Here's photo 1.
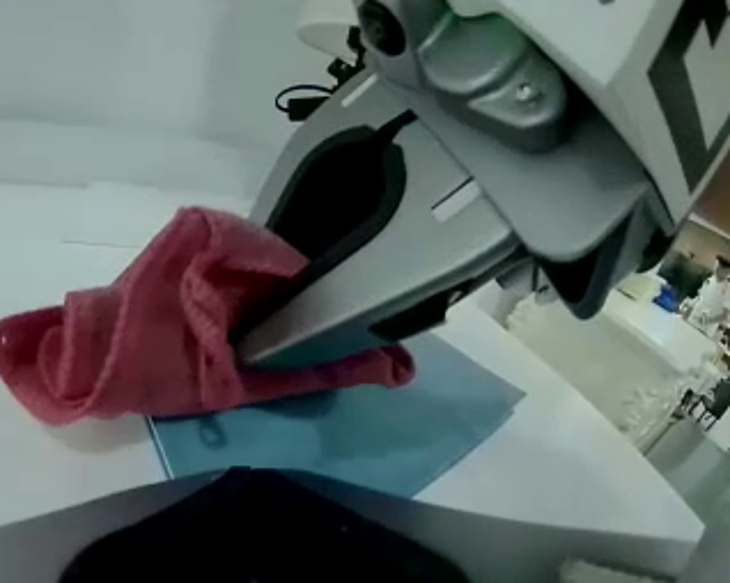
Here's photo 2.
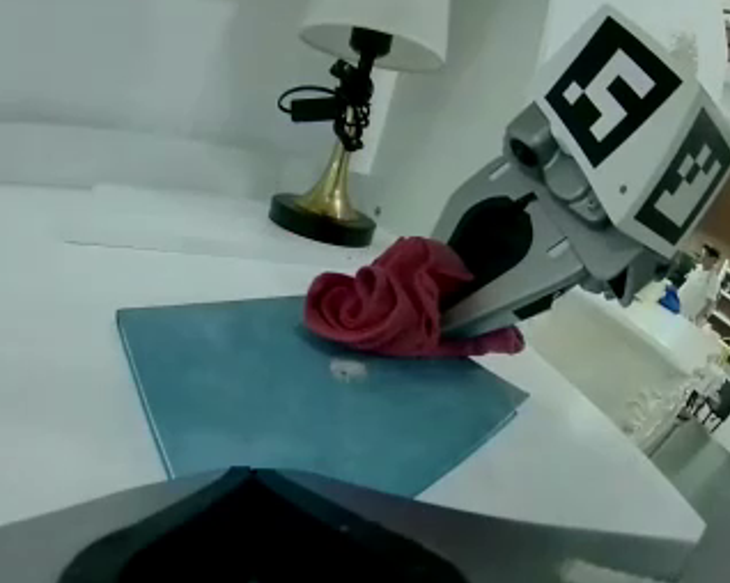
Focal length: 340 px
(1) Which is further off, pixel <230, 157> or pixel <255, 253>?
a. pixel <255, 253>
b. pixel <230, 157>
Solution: b
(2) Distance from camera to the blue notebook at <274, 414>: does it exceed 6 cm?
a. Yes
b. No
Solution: a
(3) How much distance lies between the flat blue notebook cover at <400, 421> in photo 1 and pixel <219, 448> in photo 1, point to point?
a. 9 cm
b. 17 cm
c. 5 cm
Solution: a
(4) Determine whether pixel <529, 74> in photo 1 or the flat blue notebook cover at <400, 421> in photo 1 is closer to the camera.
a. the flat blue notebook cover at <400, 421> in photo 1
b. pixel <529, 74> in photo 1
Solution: b
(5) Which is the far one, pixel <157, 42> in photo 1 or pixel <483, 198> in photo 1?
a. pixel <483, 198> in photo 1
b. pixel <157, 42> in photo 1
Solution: b
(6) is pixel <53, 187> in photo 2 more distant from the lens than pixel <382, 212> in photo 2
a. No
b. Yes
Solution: a
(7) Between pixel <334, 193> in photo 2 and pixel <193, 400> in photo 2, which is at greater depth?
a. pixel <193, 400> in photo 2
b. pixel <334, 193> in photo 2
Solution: b
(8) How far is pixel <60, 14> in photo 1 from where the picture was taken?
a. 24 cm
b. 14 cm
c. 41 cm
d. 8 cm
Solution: a
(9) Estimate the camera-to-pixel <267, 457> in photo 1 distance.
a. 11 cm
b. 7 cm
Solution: a
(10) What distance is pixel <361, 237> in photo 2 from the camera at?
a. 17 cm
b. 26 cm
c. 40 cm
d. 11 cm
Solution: c
